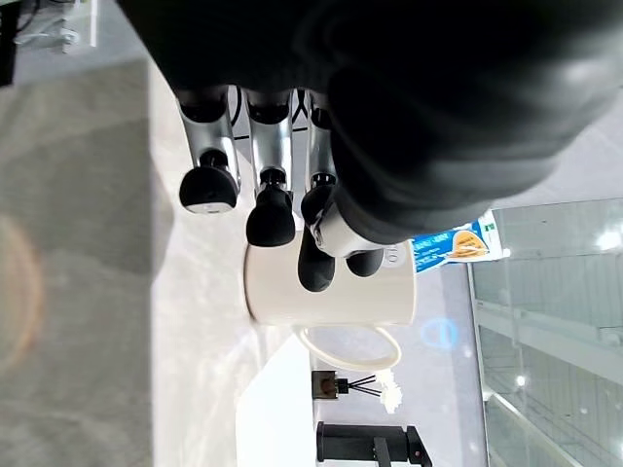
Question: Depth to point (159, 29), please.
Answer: 6.2 centimetres.

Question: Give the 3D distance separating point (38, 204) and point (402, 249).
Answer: 21.4 centimetres.

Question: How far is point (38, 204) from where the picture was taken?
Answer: 16.0 centimetres.

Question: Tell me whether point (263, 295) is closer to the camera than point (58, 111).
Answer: No.

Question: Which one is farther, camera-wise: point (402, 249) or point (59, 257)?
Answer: Point (402, 249).

